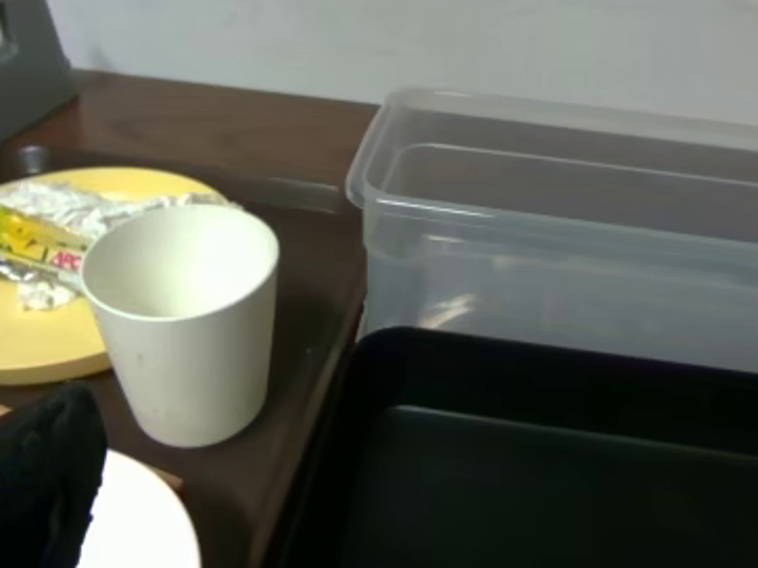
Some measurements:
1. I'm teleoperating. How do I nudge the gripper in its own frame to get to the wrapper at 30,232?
22.2 centimetres to the left / 10.1 centimetres down / 25.7 centimetres forward
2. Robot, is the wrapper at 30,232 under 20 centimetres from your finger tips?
Nope
